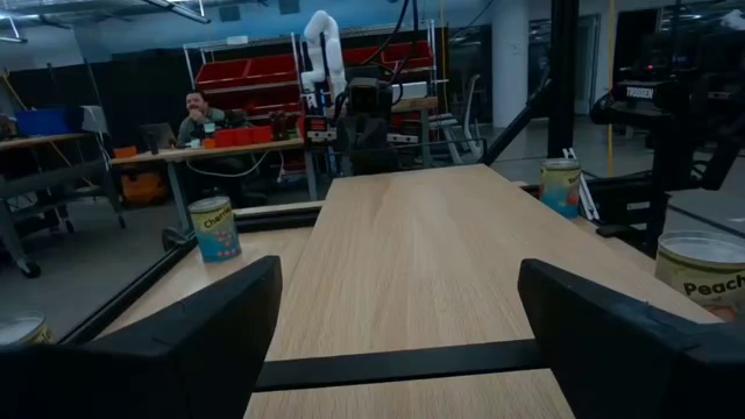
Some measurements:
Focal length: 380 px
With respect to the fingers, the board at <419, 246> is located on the right.
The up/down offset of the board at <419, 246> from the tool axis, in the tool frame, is 5.8 cm down.
